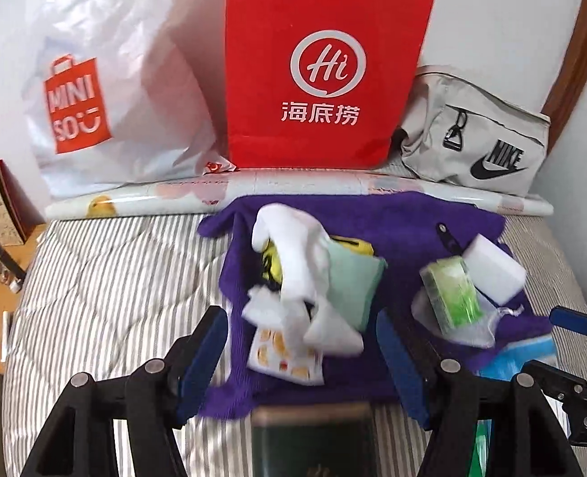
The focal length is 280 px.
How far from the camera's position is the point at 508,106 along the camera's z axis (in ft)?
1.01

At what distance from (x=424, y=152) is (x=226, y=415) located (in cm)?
40.3

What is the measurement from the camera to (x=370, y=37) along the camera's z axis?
23.5cm

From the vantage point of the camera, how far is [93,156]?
0.23 metres

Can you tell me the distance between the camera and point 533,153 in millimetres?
341

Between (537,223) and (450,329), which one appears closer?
(450,329)

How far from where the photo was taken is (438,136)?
1.122ft

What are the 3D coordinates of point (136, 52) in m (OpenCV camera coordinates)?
(-0.141, -0.165, 0.176)

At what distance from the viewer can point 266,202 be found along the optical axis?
287 mm

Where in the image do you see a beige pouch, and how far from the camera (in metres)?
(478, 138), 0.325 metres

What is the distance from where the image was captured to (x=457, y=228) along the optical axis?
1.076 ft

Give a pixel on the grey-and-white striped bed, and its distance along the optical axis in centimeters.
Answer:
(103,287), 24.1 centimeters

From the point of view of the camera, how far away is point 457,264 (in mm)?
257

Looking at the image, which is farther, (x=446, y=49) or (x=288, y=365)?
(x=446, y=49)

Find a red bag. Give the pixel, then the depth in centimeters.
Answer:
[320, 62], 25.7 centimeters

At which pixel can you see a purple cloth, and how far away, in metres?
[396, 233], 0.318 metres

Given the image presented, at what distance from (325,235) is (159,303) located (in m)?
0.17

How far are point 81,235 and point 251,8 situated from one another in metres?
0.32

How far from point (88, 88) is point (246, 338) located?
0.889 feet

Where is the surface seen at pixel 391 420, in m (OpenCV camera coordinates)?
(0.085, 0.161, 0.195)

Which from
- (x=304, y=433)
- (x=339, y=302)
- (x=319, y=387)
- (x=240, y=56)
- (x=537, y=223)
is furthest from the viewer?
(x=537, y=223)
